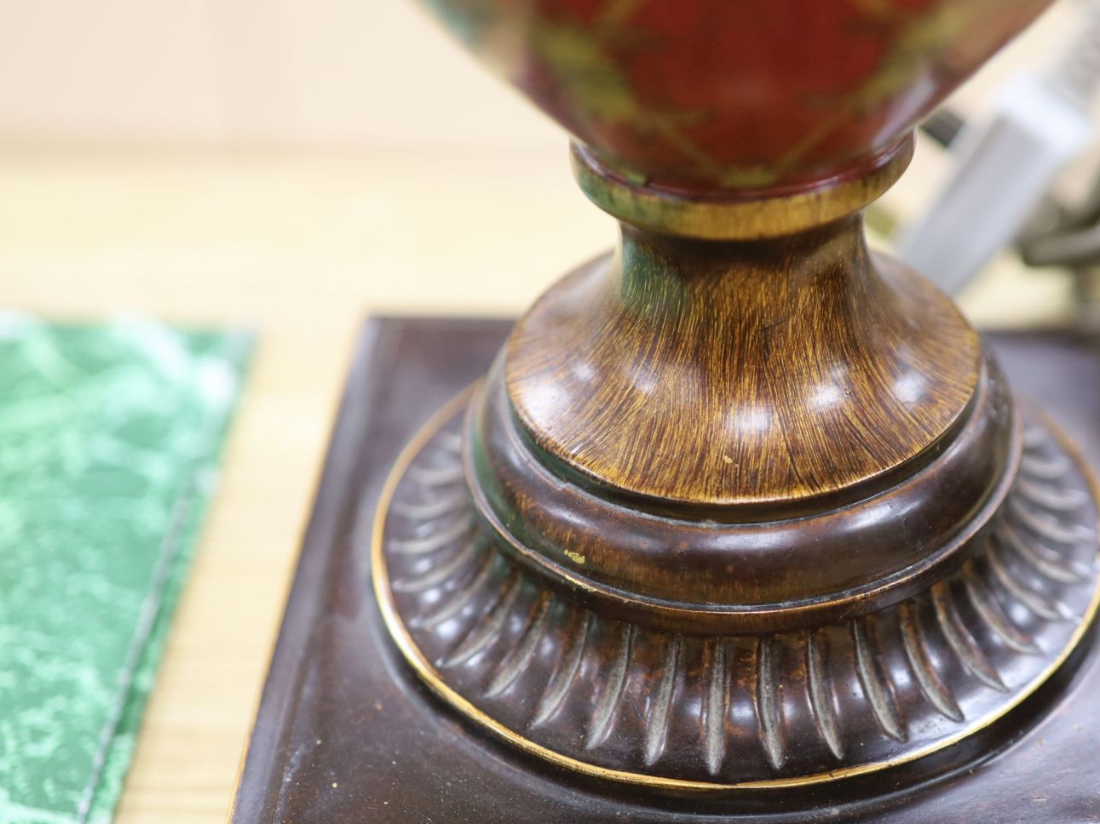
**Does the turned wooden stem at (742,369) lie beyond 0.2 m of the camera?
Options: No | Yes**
Yes

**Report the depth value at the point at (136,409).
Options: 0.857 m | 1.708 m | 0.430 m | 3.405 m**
0.430 m

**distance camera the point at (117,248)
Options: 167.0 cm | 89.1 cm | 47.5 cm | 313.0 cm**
47.5 cm

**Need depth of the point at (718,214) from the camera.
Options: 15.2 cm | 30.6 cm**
30.6 cm

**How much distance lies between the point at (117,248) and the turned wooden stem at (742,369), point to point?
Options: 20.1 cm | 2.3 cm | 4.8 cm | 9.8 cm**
20.1 cm

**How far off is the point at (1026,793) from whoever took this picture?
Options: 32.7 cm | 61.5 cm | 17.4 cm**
32.7 cm

